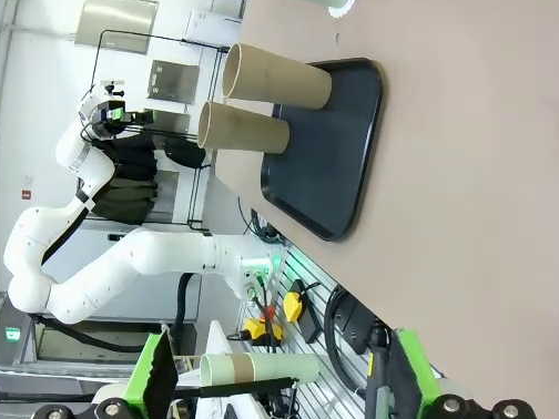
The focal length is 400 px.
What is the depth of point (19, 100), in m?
3.564
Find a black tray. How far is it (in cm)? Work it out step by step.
Pixel: (312, 181)
Endpoints: (303, 224), (336, 61)
Size in pixels = √((336 − 303)² + (224 − 61)²) = 166 px
Actual size ≈ 26.4 cm
Distance = focal length × actual size / size in pixels = 400 × 26.4 / 166 = 63.6 cm
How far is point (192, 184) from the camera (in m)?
4.509
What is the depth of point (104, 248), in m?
4.106
